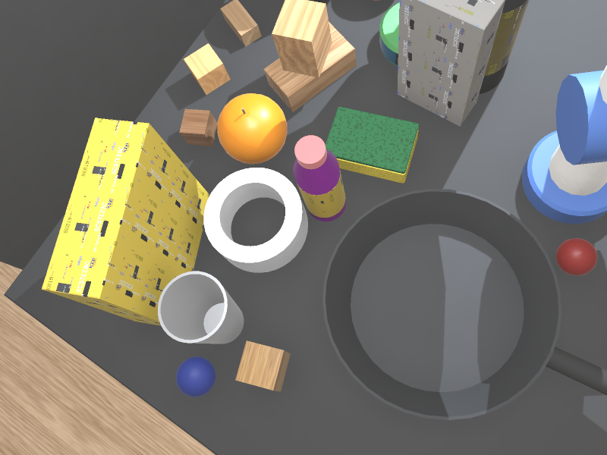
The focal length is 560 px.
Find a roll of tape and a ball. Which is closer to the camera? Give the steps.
Roll of tape: pixel (240, 195), depth ≈ 66.8 cm
Ball: pixel (577, 256), depth ≈ 57.9 cm
Compare the depths: 57.9 < 66.8
Closer: ball
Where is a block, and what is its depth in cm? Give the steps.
Pixel: (262, 366)
Edges: (240, 360), (285, 372)
Size in the image = √((285 − 240)² + (372 − 360)²) = 47 px
Physical size ≈ 5.0 cm
Depth = focal length × physical size / size in the image = 560 × 5.0 / 47 = 59.6 cm
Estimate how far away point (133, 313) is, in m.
0.56
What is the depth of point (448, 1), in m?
0.52
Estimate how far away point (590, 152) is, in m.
0.48
